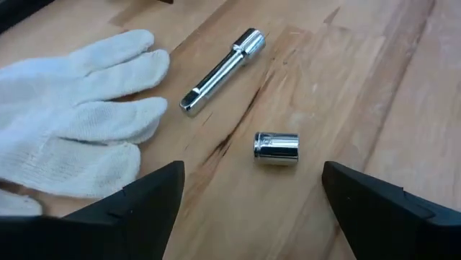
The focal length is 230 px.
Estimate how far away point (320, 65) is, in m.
0.151
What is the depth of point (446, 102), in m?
0.125
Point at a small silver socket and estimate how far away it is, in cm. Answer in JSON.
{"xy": [277, 149], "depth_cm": 11.1}
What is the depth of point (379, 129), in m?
0.121
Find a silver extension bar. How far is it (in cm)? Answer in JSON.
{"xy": [219, 71], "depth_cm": 14.5}
